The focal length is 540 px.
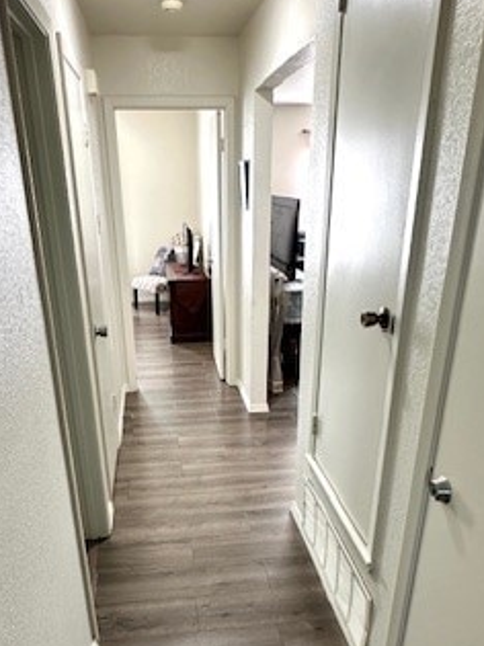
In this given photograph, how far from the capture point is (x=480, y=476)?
3.55 ft

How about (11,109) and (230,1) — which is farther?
(230,1)

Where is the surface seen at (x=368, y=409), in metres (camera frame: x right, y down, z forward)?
(0.39, 0.28, 1.68)

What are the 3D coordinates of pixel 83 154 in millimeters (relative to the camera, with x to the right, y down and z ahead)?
(-709, -713, 2504)

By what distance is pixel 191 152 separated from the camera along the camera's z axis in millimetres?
6707

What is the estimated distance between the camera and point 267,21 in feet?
9.67

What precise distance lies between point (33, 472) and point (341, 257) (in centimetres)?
125

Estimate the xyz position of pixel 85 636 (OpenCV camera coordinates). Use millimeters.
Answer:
(-508, 1017, 1573)

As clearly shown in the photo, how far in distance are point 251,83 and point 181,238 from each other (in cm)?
318

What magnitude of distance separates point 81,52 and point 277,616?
2.80 metres

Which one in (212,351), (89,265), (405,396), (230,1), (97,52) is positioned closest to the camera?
(405,396)

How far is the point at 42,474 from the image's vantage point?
3.94 feet

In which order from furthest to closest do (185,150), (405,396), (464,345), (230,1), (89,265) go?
(185,150), (230,1), (89,265), (405,396), (464,345)

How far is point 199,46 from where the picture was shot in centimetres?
372

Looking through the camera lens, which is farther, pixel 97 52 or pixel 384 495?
pixel 97 52

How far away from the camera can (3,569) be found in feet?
2.83

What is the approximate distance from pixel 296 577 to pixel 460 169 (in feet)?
5.58

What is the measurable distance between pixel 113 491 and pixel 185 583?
33.2 inches

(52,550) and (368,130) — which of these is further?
(368,130)

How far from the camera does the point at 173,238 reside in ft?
22.4

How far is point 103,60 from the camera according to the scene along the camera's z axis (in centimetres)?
362

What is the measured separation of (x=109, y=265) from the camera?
3.57 metres

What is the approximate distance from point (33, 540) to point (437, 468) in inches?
36.7
